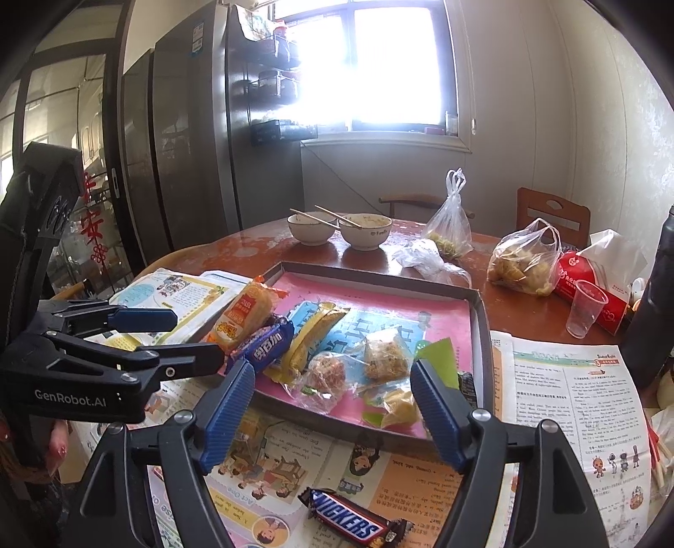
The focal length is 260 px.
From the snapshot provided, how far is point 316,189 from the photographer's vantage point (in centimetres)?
139.5

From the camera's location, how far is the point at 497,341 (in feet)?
0.906

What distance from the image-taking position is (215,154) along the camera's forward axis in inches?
30.57

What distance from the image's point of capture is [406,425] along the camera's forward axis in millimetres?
181

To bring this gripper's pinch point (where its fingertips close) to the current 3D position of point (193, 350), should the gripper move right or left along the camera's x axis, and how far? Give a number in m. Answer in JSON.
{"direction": "left", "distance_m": 0.077}

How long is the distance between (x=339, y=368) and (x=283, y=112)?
120.7 centimetres

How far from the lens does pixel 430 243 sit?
0.420 meters

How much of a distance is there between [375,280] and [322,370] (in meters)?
0.187

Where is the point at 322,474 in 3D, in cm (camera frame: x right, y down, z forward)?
(-0.9, 14.1, 16.9)

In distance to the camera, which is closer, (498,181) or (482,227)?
(498,181)

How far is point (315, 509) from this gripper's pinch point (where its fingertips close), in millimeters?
109

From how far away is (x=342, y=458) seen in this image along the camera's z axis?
0.180m

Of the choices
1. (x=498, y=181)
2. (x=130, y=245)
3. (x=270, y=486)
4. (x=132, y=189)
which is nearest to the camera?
(x=270, y=486)

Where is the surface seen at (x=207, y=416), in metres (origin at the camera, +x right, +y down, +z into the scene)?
(-0.043, 0.041, 0.073)

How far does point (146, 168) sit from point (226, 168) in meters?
0.596

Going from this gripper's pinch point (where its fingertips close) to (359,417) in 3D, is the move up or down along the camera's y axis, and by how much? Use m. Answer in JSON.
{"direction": "down", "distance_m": 0.067}

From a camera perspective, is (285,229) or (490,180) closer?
(285,229)

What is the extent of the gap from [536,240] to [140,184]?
5.478ft

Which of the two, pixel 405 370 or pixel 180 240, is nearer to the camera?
pixel 405 370

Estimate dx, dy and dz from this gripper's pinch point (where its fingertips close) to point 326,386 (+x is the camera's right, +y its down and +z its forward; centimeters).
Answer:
(-0.8, 3.8, 7.3)

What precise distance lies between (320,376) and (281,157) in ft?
3.996

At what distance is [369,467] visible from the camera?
17.2cm

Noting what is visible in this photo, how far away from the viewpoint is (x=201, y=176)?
854 mm

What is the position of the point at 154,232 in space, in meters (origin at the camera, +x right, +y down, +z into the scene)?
(-1.012, -0.354, 1.169)

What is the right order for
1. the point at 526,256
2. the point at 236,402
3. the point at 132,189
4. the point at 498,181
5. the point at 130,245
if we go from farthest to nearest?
the point at 130,245
the point at 132,189
the point at 498,181
the point at 526,256
the point at 236,402

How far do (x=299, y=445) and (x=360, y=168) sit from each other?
1355mm

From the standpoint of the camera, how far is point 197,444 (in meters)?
0.063
